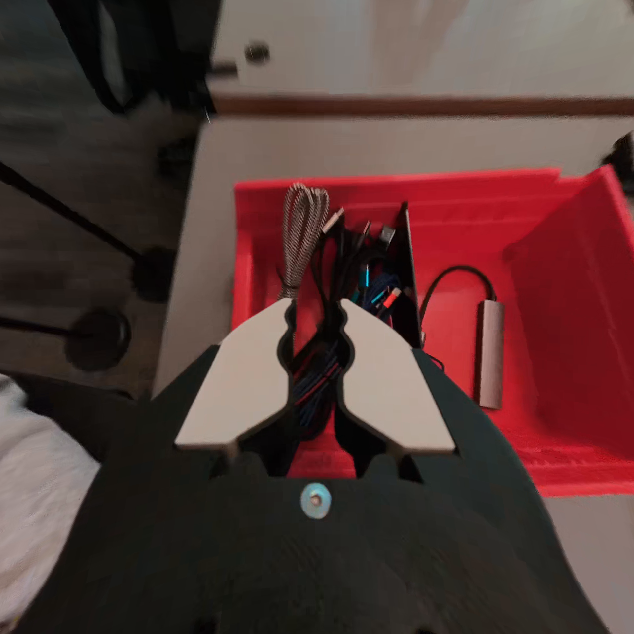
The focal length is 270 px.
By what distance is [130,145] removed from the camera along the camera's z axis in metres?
1.24

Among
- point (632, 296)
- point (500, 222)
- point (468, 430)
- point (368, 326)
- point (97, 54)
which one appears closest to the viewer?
point (468, 430)

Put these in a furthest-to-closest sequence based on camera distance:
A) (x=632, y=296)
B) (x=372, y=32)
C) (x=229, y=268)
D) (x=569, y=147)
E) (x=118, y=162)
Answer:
(x=118, y=162), (x=372, y=32), (x=569, y=147), (x=229, y=268), (x=632, y=296)

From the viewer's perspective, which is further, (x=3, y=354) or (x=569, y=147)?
(x=3, y=354)

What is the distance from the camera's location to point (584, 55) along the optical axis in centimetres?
35.0

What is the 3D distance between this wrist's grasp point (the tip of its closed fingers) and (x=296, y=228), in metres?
0.09

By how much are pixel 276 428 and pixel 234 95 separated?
0.44m

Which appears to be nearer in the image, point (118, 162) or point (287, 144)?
point (287, 144)

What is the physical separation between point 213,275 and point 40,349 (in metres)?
1.21

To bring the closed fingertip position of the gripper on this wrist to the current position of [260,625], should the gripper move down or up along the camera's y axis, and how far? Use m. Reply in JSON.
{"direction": "down", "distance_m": 0.050}

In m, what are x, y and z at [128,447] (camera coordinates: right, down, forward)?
(-0.044, 0.031, 0.062)

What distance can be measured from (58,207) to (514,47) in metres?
0.95

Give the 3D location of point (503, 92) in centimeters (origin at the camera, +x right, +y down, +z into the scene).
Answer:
(23.8, -28.6, 33.9)

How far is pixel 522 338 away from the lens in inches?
10.48

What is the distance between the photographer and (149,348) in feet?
3.35

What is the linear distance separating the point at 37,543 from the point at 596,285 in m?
0.42

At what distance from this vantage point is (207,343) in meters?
0.28

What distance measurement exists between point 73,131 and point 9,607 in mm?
1832

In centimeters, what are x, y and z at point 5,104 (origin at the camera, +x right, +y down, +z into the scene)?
(-155.7, -105.9, 132.8)

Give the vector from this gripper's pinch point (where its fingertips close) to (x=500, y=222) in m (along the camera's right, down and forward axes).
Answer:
(0.170, -0.080, 0.100)

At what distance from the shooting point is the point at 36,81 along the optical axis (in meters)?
1.36

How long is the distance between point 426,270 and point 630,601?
32.3cm

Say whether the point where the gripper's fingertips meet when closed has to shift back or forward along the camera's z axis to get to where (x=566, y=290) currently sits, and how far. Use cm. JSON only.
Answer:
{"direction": "forward", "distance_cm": 7.9}

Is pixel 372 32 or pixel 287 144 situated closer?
pixel 287 144

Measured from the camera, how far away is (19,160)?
1239 mm

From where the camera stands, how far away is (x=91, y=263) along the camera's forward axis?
1.11 m

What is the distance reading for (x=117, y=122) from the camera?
4.202 ft
